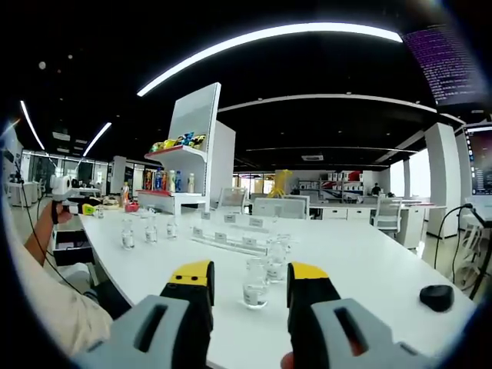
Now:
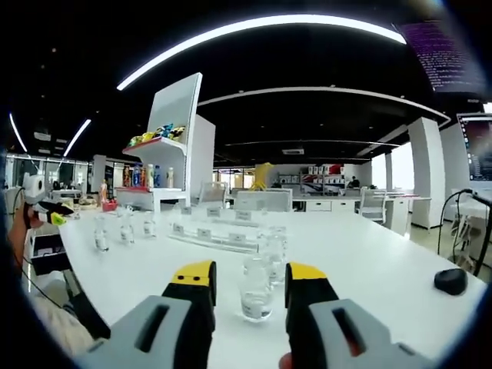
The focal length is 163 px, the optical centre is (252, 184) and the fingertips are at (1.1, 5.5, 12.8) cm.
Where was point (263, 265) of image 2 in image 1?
[262, 263]
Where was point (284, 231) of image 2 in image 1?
[288, 237]
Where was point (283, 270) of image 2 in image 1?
[284, 270]
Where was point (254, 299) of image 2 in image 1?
[254, 291]
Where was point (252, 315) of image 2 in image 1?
[251, 303]
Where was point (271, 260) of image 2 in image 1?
[273, 262]
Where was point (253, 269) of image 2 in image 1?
[253, 266]
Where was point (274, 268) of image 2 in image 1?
[275, 268]
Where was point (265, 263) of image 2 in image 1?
[264, 261]
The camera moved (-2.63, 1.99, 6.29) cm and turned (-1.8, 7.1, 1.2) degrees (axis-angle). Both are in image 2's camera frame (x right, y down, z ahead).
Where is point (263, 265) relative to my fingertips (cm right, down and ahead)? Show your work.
Match in image 1: (262, 263)
Lens distortion: small
Without the rotation = (262, 263) rotated by (1.8, -7.1, -1.2) degrees = (243, 257)
Shift in x = 243 − 263 = -20 px
Pixels from centre = 243 − 252 = -9 px
Depth = (focal length × move right − pixels from centre × move ahead) ÷ shift = (163 × (-2.63) − (-9) × 6.29) ÷ (-20) = (-428.69 − (-56.61)) ÷ (-20) = -372.08 ÷ (-20) = 18.6 cm
Right of the camera ≈ 1.4 cm
Down from the camera ≈ 10.1 cm
From the fingertips = (right, down, depth) − fingertips = (1.4, 10.1, 18.6) − (1.1, 5.5, 12.8) = (0.3, 4.6, 5.8) cm
Between the fingers? no
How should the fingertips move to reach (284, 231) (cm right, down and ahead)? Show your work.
Match in image 1: (288, 237)
Lens distortion: too large to triangulate
Depth by eye ≈ 34.4 cm
Right of the camera ≈ 7.0 cm
Down from the camera ≈ 10.2 cm
From the fingertips = (right, down, depth) − fingertips = (7.0, 10.2, 34.4) − (1.1, 5.5, 12.8) = (5.9, 4.7, 21.6) cm
Between the fingers? no
